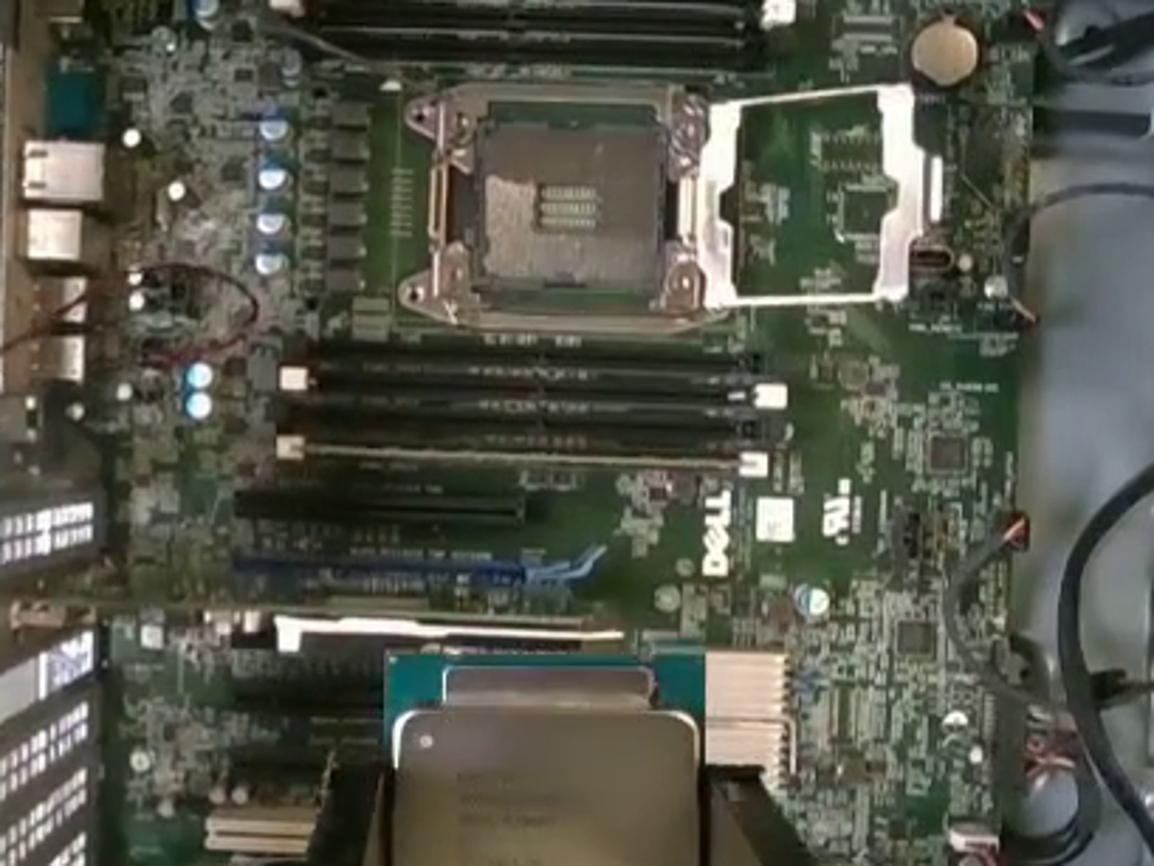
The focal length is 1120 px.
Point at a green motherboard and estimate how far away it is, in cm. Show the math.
Location: (574, 311)
Edges: (108, 410), (1014, 410)
Apparent span = 1014 - 108 = 906 px
Real span ~ 28.6 cm
Distance = focal length * real span / apparent span = 1120 * 28.6 / 906 = 35.4 cm
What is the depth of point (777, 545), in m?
0.351
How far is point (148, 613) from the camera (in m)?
0.355
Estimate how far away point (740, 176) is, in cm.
34.6
